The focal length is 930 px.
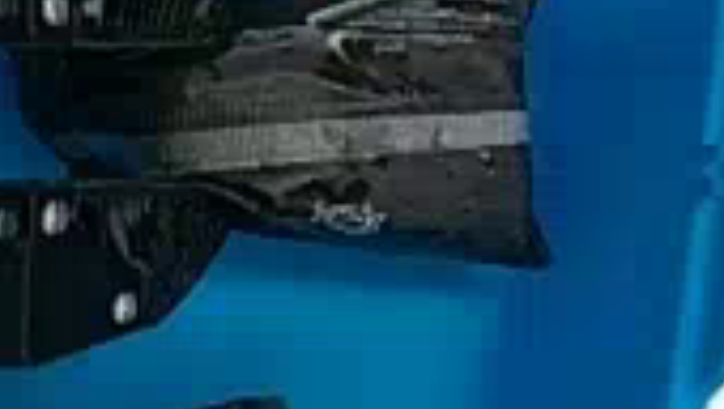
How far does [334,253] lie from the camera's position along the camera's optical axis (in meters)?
0.249

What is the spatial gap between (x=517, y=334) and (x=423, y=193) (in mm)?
78

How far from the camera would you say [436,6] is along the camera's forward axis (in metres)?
0.195

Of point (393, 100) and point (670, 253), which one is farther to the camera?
point (670, 253)

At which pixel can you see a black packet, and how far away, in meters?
(347, 100), 0.193 meters

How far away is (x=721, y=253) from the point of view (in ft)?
0.710

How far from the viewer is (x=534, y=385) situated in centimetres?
24.7

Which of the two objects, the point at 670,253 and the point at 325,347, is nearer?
the point at 670,253

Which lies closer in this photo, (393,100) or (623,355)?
(393,100)

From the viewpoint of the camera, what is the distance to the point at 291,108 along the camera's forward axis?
19.1 cm

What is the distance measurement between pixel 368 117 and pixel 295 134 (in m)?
0.015

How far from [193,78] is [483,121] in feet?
0.195

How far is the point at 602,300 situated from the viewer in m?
0.236

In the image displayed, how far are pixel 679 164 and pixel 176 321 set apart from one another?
128mm

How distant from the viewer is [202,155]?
0.191 m

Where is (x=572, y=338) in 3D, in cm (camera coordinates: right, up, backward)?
(5.5, -3.5, -24.1)

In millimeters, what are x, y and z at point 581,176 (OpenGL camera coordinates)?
(62, 8, -254)

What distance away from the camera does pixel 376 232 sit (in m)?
0.200
